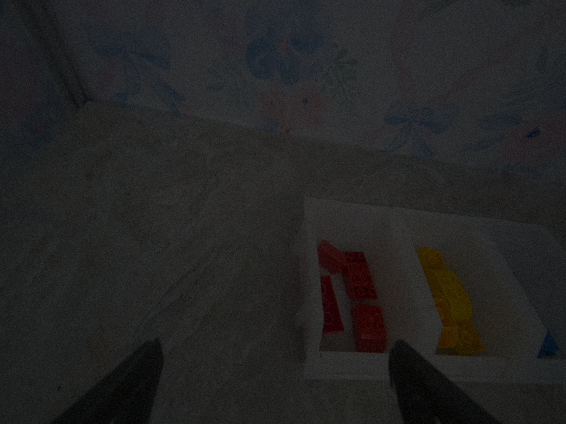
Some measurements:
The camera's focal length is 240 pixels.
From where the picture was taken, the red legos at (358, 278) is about 31.3 centimeters away.
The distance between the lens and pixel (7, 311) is 24.0 centimeters.
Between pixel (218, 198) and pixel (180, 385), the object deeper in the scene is pixel (218, 198).
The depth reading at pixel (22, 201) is 31.4 centimeters.
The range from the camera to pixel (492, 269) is 29.0 centimeters.
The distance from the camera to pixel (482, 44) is 41.8 centimeters.
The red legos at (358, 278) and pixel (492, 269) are 15.3 centimeters apart.
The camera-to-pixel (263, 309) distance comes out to 29.2 centimeters.
